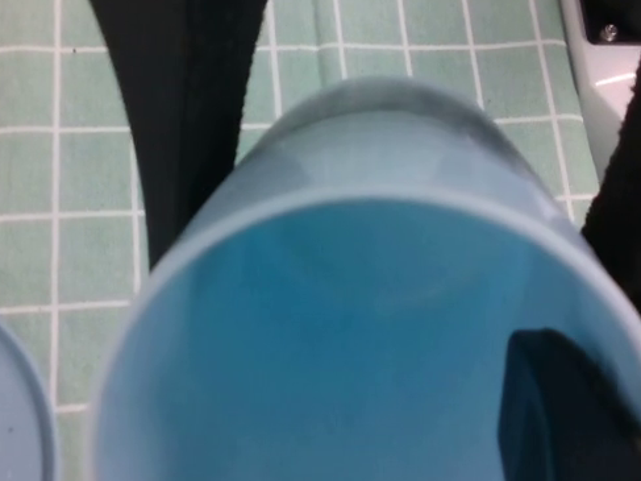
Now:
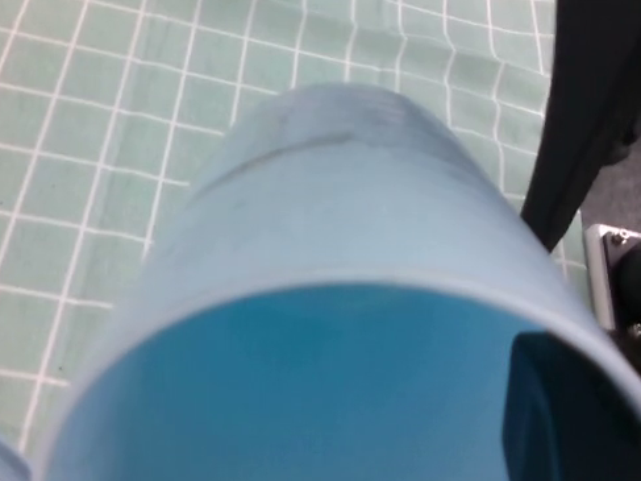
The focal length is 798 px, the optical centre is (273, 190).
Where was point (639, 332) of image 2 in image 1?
[612, 35]
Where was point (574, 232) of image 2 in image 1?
out of view
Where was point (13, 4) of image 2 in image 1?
out of view
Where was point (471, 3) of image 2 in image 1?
out of view
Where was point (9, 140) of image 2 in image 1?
out of view
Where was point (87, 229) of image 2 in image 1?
out of view
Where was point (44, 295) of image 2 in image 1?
out of view
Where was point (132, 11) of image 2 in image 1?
out of view
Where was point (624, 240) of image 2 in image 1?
out of view
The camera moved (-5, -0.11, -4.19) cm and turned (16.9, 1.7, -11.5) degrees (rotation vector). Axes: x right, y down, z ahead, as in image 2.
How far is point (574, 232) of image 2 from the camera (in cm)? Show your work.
Same point in image 1: out of view, so can't triangulate
Estimated depth ≈ 56.8 cm
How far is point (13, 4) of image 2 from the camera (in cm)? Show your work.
Same point in image 1: out of view, so can't triangulate
Estimated depth ≈ 56.4 cm
